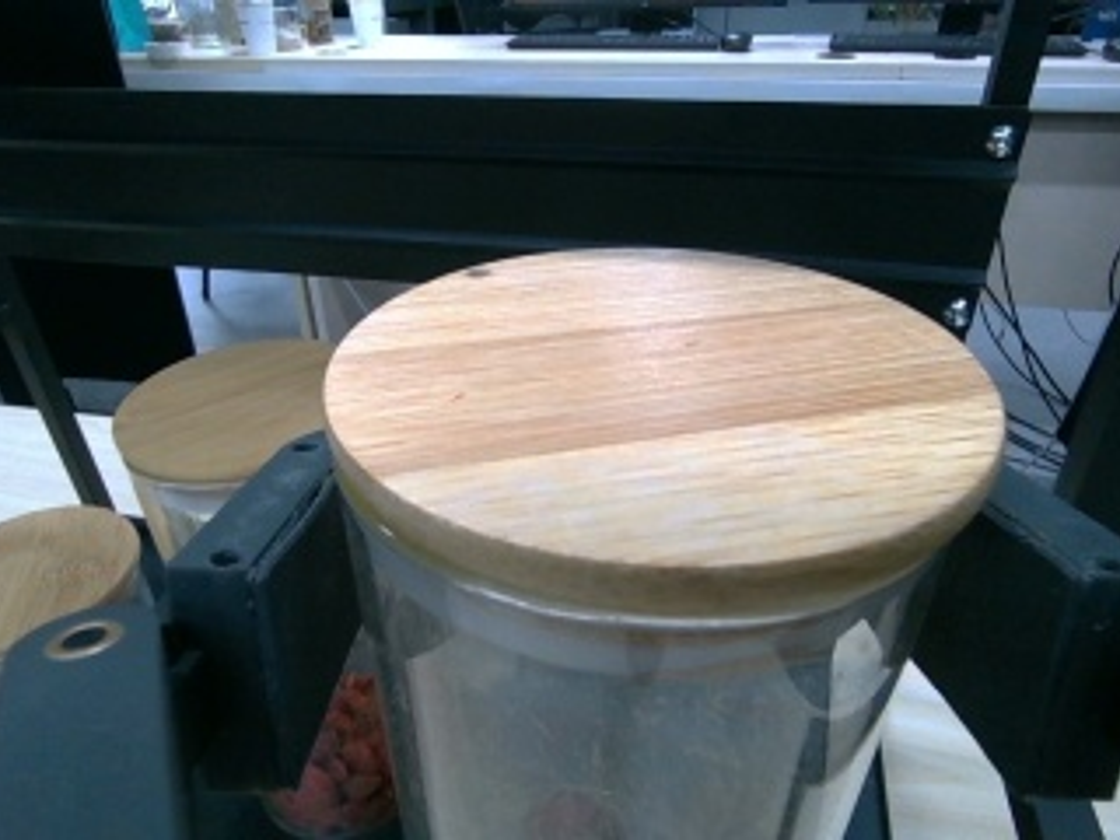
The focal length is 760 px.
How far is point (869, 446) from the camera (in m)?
0.06
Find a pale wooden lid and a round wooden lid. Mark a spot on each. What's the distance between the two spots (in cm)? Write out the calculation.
Pale wooden lid: at (43, 568), depth ≈ 24.9 cm
Round wooden lid: at (659, 432), depth ≈ 6.3 cm
Difference across the image ≈ 18.3 cm
Depth difference = 24.9 - 6.3 = 18.6 cm
Total distance = √(difference across the image² + depth difference²) = √(18.3² + 18.6²) = 26.1 cm
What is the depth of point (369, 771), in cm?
24.7
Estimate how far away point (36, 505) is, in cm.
43.9
